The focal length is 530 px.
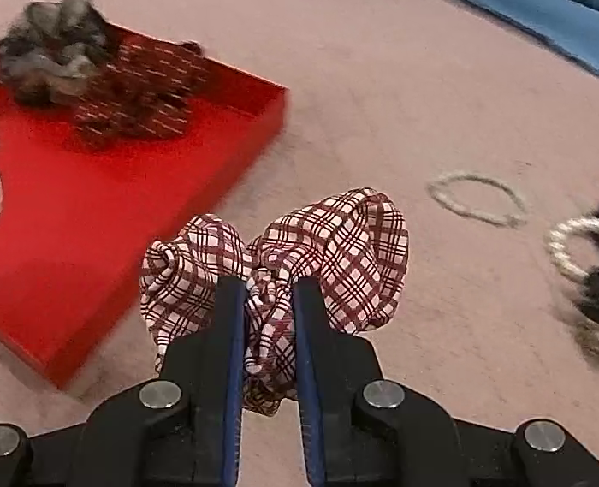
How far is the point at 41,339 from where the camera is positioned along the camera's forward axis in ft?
0.834

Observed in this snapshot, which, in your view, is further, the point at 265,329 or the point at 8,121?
the point at 8,121

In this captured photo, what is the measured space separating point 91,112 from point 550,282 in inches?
12.47

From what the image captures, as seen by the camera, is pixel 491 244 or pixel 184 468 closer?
pixel 184 468

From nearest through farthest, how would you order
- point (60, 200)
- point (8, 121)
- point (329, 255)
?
point (329, 255)
point (60, 200)
point (8, 121)

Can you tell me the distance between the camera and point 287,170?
0.349 m

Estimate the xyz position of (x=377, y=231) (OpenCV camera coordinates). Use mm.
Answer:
(23, -3, 153)

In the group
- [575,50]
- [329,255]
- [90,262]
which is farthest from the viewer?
[575,50]

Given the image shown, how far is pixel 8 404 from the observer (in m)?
0.233

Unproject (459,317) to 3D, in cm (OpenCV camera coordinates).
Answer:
(9.3, 4.5, 29.6)

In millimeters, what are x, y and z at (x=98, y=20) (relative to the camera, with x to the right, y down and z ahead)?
(-155, -169, 358)

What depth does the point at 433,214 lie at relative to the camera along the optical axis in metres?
0.337

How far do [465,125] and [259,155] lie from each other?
0.542 ft

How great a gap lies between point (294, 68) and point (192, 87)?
0.101 m

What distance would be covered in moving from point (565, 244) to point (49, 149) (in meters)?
0.363

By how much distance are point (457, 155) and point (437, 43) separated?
14.8cm

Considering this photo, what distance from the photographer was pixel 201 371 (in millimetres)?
89

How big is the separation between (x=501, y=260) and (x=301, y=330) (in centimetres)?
24.9

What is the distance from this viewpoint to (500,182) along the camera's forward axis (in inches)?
13.96

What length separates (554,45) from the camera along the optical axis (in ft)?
1.534

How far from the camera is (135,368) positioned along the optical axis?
25.8 centimetres

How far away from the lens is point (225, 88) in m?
0.360

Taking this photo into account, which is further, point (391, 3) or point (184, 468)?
point (391, 3)
